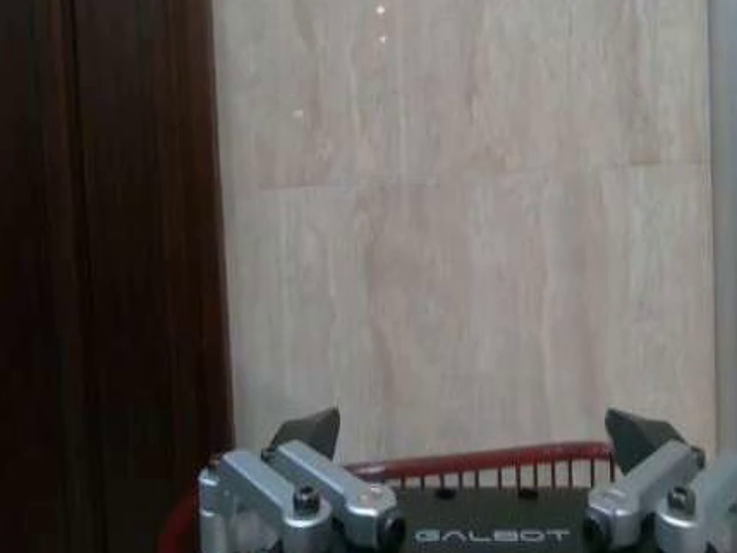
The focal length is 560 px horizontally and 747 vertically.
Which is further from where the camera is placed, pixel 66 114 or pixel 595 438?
pixel 66 114

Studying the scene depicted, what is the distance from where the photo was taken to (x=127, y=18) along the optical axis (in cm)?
68.6

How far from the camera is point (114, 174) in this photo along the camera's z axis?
701 mm

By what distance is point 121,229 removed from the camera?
70.5 cm

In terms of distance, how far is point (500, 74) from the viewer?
55.0 centimetres

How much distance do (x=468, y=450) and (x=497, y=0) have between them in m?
0.35

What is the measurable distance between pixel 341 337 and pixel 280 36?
235 millimetres

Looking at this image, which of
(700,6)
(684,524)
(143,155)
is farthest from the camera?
(143,155)

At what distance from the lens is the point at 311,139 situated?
0.57 m

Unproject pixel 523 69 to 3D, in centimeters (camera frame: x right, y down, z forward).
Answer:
(15.8, -15.8, 54.7)

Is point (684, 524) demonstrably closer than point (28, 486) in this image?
Yes

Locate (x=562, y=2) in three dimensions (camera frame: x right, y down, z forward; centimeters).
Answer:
(19.8, -21.0, 53.8)

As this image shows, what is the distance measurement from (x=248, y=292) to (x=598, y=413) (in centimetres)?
37.4

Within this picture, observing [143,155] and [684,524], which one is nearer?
[684,524]

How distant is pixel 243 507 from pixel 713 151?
552 mm

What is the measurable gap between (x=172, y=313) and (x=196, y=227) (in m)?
0.07

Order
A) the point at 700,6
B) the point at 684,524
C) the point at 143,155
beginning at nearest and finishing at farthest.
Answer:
the point at 684,524 → the point at 700,6 → the point at 143,155

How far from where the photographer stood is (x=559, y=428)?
56.7 cm

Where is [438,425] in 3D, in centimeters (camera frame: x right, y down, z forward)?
(7.5, 11.6, 57.9)

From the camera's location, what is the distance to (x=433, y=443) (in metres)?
0.58

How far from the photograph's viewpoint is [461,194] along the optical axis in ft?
1.84

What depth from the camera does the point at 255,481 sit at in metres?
0.14

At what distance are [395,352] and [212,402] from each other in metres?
0.18
